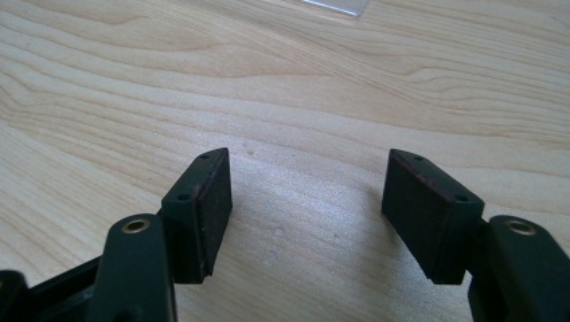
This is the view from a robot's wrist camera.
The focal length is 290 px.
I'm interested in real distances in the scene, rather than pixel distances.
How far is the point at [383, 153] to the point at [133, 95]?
It comes to 117 mm.
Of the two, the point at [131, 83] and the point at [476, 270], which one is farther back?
The point at [131, 83] is further.
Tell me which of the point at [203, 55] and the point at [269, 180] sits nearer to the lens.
The point at [269, 180] is nearer.
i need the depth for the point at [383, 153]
Roughly 124 mm from the viewpoint.
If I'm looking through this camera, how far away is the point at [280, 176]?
That's 118 mm.
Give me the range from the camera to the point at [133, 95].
The depth is 137 mm.
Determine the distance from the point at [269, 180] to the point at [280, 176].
Approximately 5 mm.
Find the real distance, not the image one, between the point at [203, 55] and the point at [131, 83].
Estimated: 38 mm.
